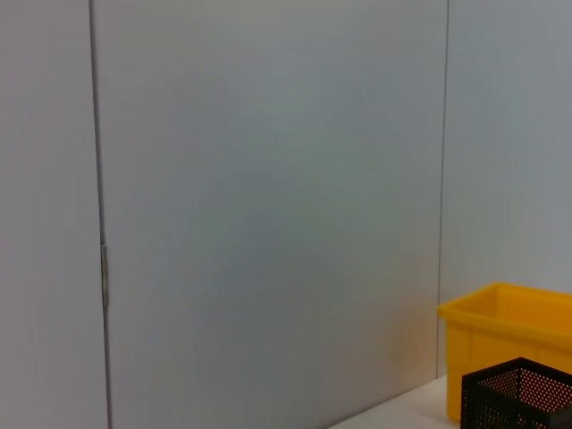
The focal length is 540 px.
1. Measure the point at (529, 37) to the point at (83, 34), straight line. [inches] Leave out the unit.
23.5
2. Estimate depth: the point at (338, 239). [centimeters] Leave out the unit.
54.0
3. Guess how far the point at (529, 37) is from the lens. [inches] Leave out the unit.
28.7
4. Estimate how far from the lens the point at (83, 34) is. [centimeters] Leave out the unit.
36.7
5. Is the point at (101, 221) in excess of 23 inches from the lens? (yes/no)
no
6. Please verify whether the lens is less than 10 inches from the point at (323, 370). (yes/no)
no
